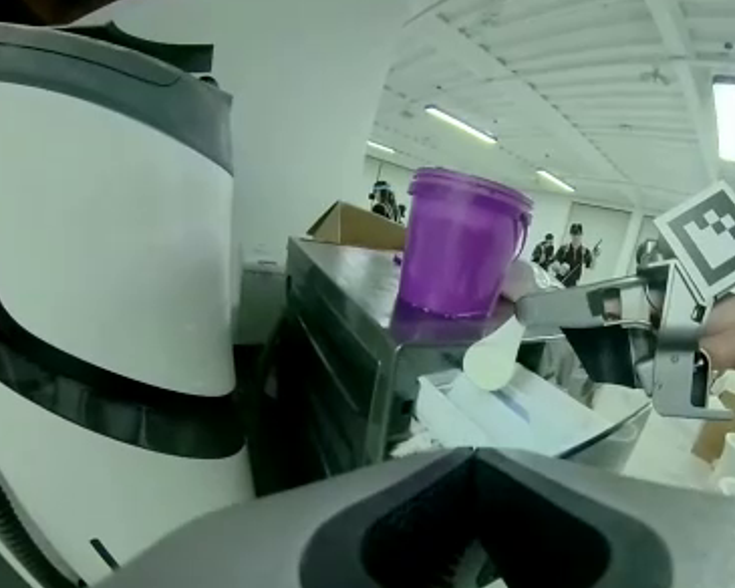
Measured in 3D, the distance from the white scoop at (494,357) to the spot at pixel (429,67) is 3.58 metres.
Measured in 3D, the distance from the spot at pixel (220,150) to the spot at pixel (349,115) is 1.43 metres.
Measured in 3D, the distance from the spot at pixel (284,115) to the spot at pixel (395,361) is 1.49 metres.
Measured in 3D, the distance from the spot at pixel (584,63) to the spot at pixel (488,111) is 1.71 metres.
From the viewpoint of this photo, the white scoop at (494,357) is 0.24 metres away.
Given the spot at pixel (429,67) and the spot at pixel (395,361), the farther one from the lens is the spot at pixel (429,67).
